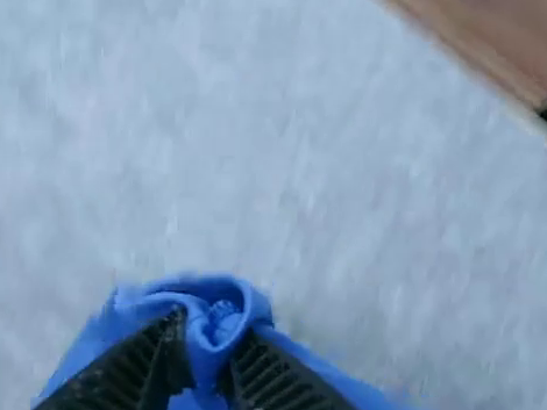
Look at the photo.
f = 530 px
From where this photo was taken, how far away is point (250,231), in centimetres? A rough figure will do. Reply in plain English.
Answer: Approximately 27 cm.
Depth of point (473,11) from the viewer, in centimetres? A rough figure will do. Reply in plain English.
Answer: Maybe 110 cm.
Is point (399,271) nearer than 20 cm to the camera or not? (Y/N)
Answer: N
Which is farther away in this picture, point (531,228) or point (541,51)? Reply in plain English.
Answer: Point (541,51) is the farther one.
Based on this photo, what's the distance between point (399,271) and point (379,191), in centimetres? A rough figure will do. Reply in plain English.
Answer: It's about 5 cm.
